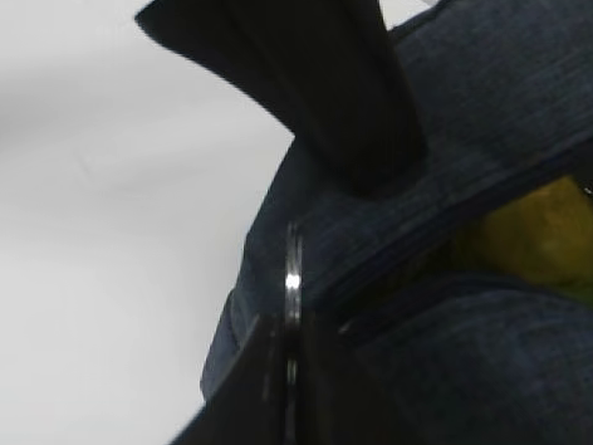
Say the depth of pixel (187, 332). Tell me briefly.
The camera is separated from pixel (187, 332) by 31.6 cm.

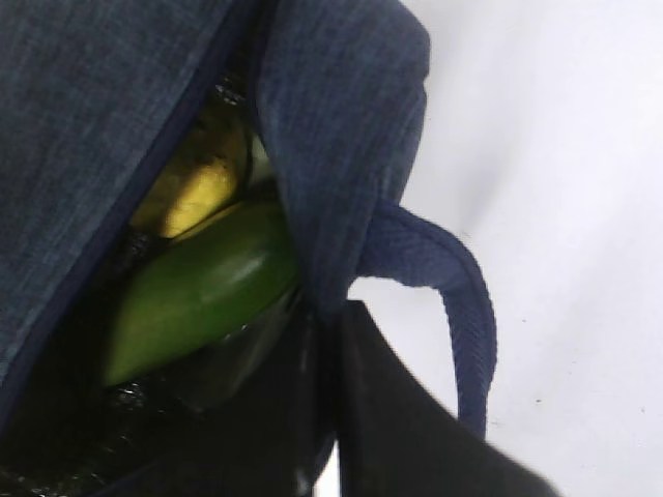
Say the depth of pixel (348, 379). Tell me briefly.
The camera is separated from pixel (348, 379) by 8.8 cm.

